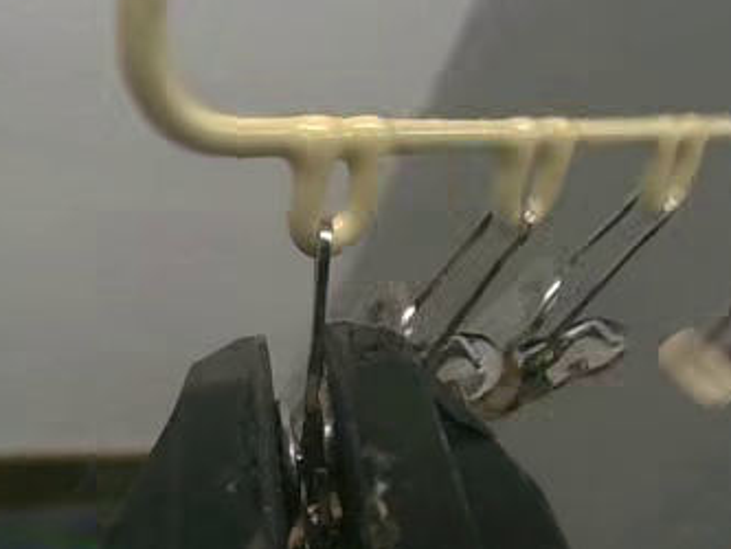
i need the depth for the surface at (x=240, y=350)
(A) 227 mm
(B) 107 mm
(B) 107 mm

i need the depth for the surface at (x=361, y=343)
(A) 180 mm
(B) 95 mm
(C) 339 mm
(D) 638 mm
(B) 95 mm

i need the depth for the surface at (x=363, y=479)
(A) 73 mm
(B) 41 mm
(A) 73 mm

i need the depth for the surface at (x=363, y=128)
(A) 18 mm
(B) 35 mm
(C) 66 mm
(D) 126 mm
(D) 126 mm

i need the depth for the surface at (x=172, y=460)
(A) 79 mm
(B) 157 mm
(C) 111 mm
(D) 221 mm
(A) 79 mm

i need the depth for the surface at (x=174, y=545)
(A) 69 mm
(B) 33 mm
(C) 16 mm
(A) 69 mm

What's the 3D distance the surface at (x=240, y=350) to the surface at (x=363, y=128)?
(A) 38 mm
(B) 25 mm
(A) 38 mm

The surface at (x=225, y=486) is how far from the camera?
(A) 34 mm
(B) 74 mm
(B) 74 mm

